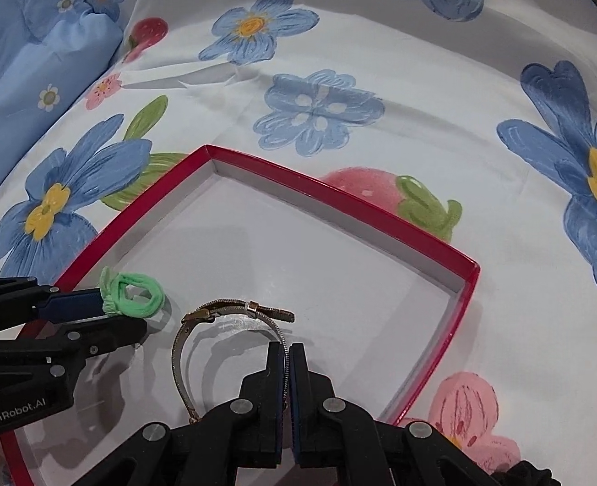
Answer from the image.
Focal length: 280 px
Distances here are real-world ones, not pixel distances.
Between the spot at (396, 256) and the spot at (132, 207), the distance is 0.184 m.
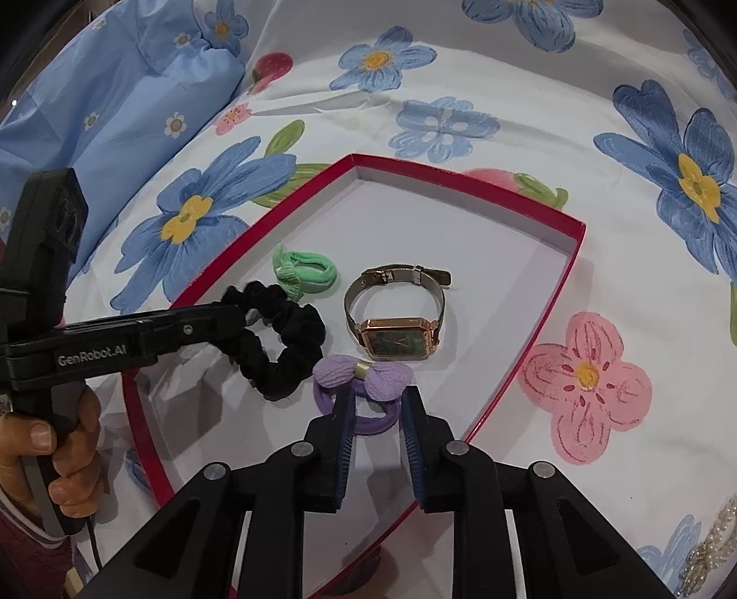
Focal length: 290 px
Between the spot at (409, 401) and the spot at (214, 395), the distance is 0.133 m.
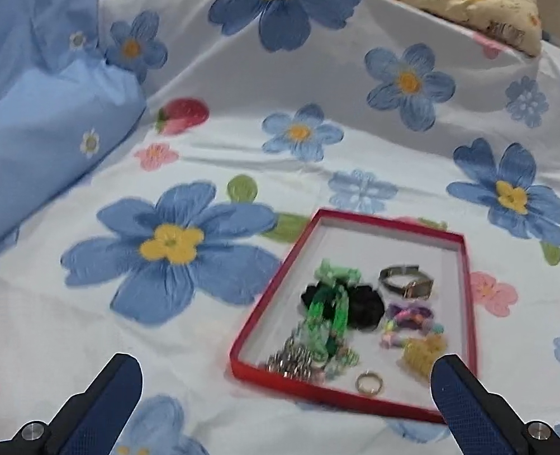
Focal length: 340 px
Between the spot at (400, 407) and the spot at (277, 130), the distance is 0.519 m.
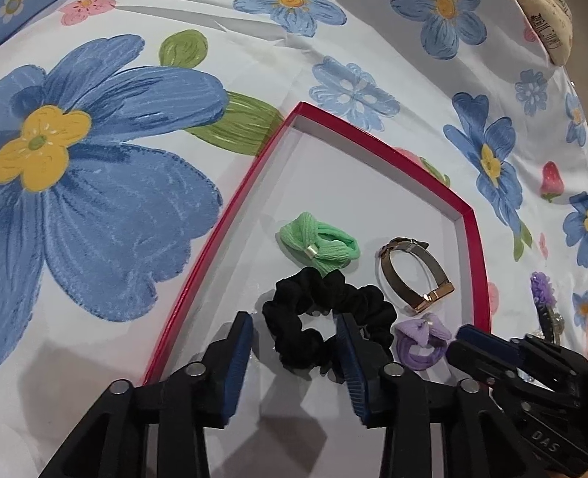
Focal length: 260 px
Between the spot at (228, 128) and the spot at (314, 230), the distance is 0.097 m.
